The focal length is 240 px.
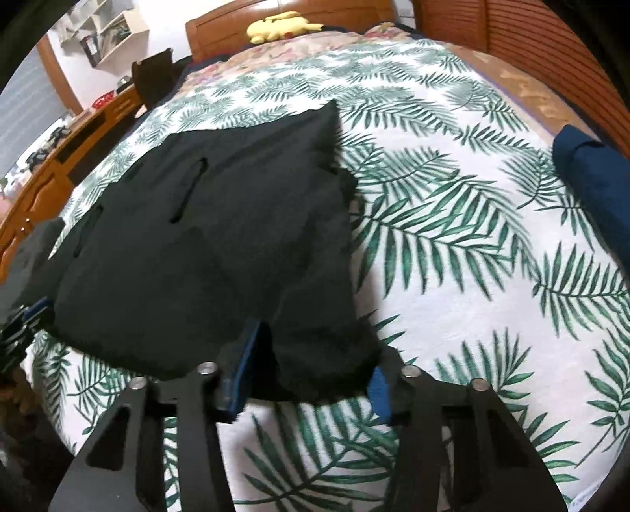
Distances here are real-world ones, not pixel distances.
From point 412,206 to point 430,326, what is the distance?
100mm

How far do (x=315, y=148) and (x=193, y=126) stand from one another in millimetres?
406

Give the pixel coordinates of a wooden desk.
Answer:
[59, 166]

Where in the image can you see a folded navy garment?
[595,185]

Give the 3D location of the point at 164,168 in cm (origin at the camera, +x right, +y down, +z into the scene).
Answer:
(-18.1, -11.7, 25.3)

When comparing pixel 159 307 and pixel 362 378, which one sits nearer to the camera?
pixel 362 378

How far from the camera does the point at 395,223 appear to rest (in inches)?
6.65

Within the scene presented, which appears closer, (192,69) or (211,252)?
(211,252)

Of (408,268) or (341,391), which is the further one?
(408,268)

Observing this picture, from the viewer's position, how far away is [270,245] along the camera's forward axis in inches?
5.25

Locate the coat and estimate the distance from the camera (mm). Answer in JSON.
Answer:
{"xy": [221, 236], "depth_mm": 150}

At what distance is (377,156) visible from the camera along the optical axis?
217 mm

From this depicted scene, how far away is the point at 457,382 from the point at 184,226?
0.670 ft

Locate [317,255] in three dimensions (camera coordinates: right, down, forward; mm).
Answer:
(5, -3, 127)

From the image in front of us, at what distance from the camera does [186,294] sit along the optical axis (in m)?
0.14

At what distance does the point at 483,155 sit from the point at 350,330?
0.778 ft

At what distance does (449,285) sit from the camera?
0.414ft

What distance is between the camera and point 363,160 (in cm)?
21.8

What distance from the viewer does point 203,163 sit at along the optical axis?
21.7 cm

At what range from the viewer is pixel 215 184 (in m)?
0.19
